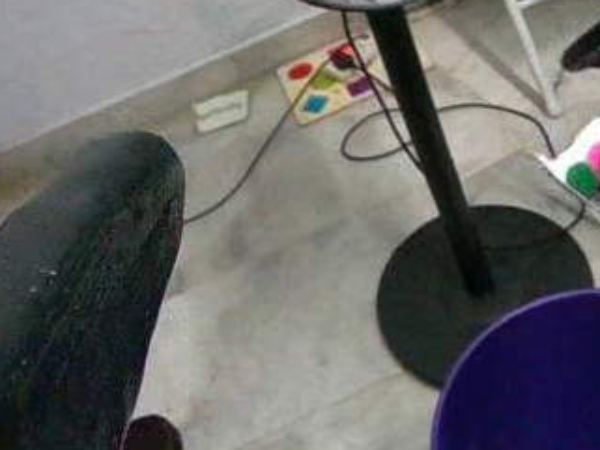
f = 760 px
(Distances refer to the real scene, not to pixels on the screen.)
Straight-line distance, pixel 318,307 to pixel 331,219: 15.6 cm.
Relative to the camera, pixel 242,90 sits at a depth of 144.8 cm.
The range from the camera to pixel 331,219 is 117.7 cm.
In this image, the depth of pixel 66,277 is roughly 6.9 cm.
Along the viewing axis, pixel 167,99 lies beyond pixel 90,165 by 136.5 cm.
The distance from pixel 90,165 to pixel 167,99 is 140.3 cm.
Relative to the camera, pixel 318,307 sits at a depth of 108.5 cm.
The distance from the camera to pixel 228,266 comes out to 118.7 cm.
